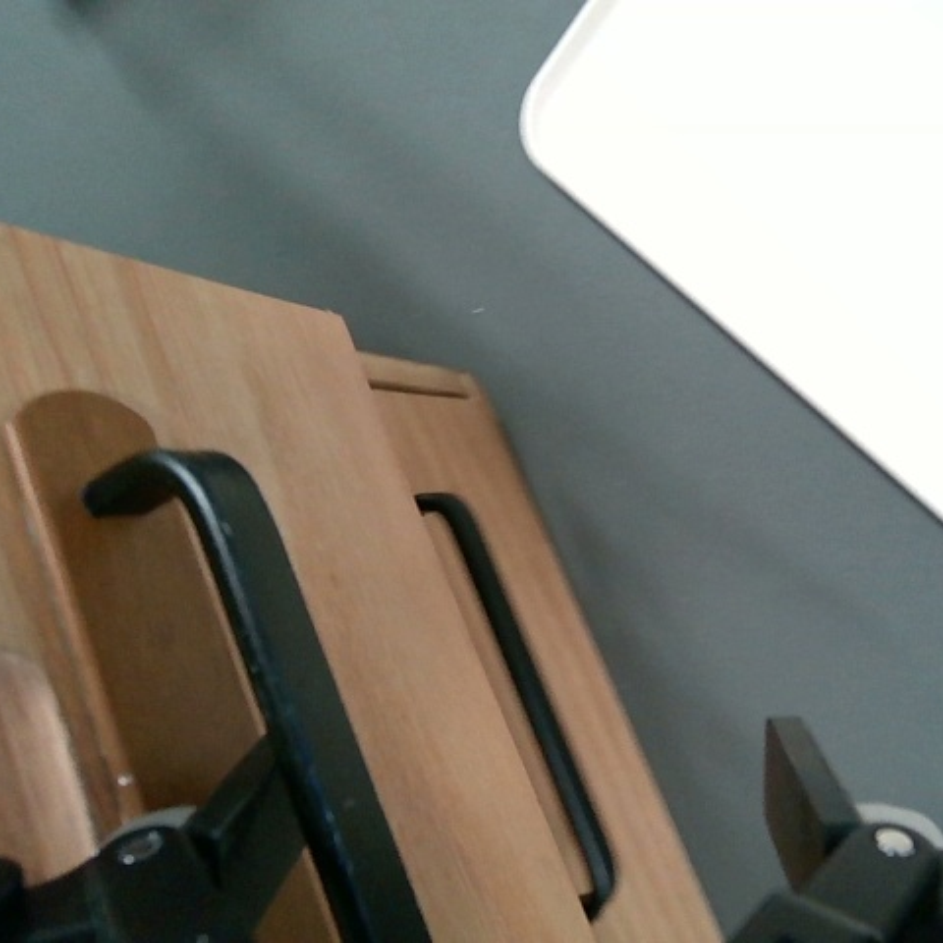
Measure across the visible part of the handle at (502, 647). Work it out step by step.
Physical size ~ 16.0 cm
Edges: (439, 493), (606, 900)
Size in the image = sqrt((606 - 439)**2 + (900 - 493)**2) = 440 px
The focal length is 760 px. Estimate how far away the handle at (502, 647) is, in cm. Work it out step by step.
Depth = focal length * physical size / size in the image = 760 * 16.0 / 440 = 27.6 cm
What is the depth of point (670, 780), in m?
0.388
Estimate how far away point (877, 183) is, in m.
0.340
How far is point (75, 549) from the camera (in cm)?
15.0
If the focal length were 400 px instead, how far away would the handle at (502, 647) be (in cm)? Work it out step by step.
Depth = focal length * physical size / size in the image = 400 * 16.0 / 440 = 14.5 cm
